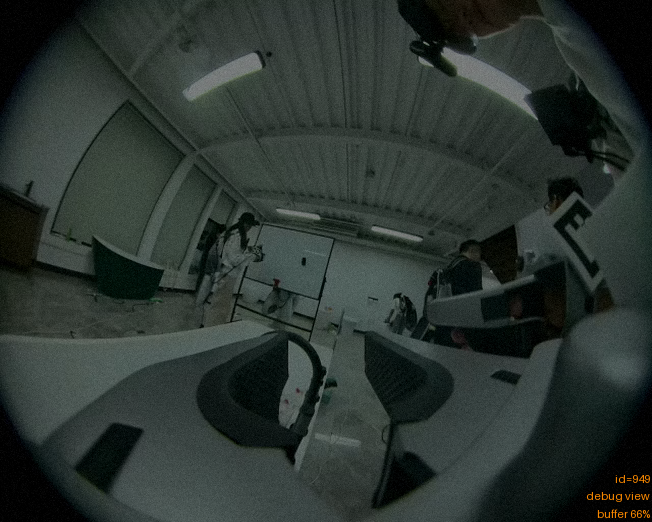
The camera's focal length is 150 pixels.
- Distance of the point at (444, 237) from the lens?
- 368cm or so.
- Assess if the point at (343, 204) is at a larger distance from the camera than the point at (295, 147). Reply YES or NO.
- YES
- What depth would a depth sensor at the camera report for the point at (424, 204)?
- 295cm from the camera.
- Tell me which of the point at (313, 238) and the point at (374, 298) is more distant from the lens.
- The point at (374, 298) is further.
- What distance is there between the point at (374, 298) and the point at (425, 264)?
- 218cm or so.
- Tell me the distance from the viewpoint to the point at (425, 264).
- Maybe 482cm.
